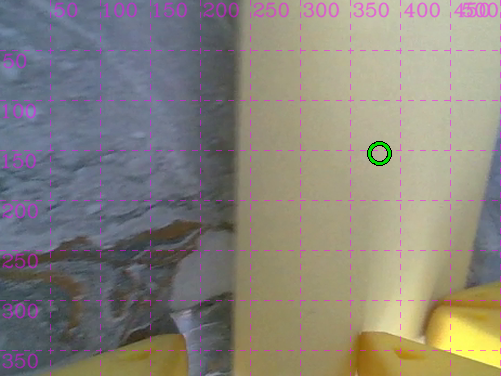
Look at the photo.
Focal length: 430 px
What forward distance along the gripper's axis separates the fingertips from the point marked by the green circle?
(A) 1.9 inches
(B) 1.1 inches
B

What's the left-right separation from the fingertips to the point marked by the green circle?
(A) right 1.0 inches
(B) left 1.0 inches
A

